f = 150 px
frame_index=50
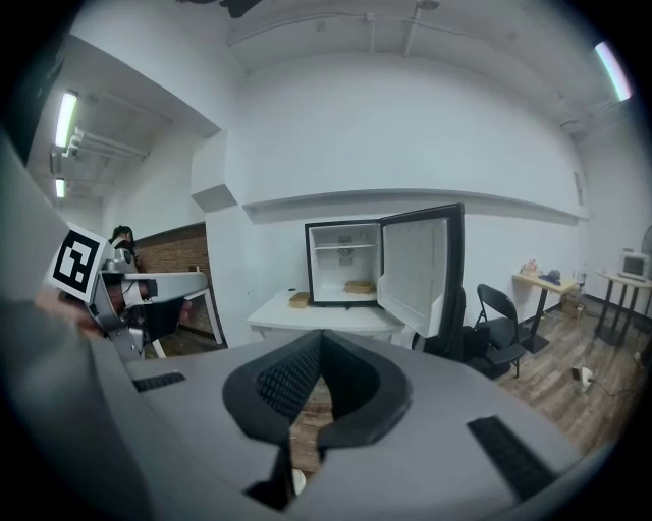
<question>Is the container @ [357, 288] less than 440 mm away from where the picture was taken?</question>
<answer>No</answer>
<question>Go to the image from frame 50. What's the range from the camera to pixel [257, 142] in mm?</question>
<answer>Depth: 1042 mm.</answer>
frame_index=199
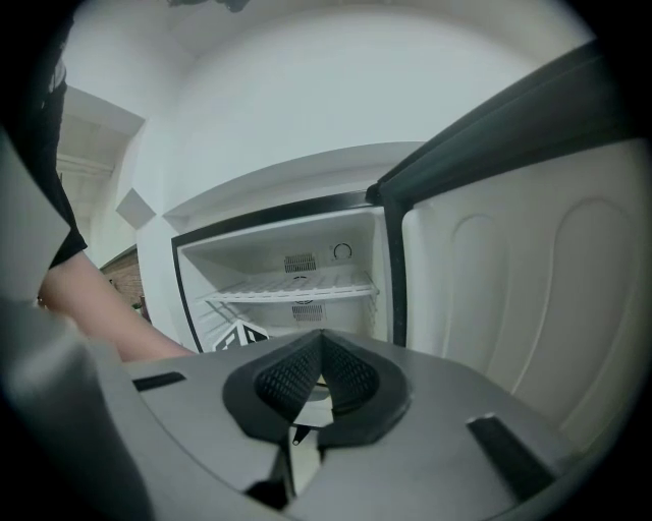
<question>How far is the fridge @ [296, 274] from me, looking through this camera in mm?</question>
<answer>The fridge @ [296, 274] sits about 425 mm away.</answer>
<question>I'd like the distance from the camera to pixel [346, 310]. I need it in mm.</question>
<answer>The camera is 416 mm from pixel [346, 310].</answer>
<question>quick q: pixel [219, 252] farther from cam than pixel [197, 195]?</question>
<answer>No</answer>
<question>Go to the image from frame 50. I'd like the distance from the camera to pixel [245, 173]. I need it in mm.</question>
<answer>About 1094 mm.</answer>
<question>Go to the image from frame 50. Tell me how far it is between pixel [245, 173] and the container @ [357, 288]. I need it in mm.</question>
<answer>Around 1245 mm.</answer>
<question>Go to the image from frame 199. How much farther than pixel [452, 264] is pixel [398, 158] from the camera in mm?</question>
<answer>Roughly 415 mm.</answer>
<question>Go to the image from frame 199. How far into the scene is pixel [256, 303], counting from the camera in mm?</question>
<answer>That's 455 mm.</answer>
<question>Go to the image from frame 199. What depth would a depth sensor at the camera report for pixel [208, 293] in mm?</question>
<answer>298 mm, roughly.</answer>
